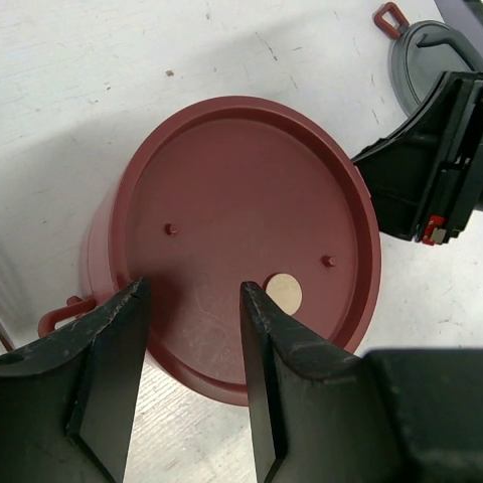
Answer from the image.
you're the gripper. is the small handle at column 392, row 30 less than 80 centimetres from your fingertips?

yes

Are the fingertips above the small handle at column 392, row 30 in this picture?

no

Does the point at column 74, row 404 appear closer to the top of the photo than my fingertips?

no

